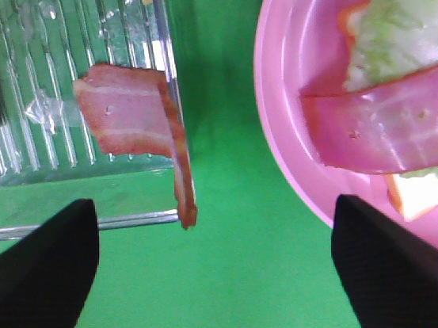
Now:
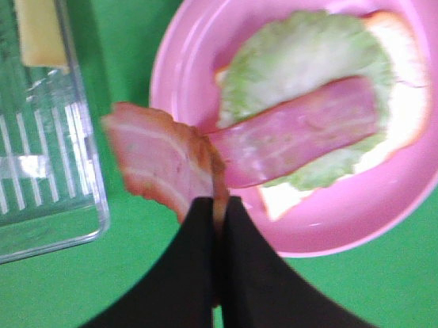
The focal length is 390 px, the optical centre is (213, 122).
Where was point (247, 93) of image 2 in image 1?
[393, 45]
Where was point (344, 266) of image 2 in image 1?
out of view
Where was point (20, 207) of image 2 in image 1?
[91, 161]
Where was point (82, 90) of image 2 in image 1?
[166, 26]
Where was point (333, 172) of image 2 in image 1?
out of view
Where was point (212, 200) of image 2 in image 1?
on the gripper
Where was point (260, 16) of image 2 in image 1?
out of view
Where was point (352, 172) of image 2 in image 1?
out of view
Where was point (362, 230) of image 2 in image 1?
out of view
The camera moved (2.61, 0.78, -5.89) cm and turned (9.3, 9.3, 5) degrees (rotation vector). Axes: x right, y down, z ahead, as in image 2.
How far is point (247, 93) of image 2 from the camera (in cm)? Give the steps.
In image 1: (393, 45)
Lens distortion: small
Without the rotation = (393, 45) rotated by (-9.3, -9.3, -5) degrees = (314, 100)
Disparity in x = 314 − 247 = 67 px
Pixels from centre = 314 − 213 = 101 px
Depth = (focal length × move right − pixels from centre × move ahead) / disparity = (390 × 2.61 − 101 × (-5.89)) / 67 = (1017.9 − (-594.89)) / 67 = 1612.79 / 67 = 24.1 cm
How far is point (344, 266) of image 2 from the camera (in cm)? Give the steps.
In image 1: out of view, so can't triangulate
Estimated depth ≈ 30.1 cm
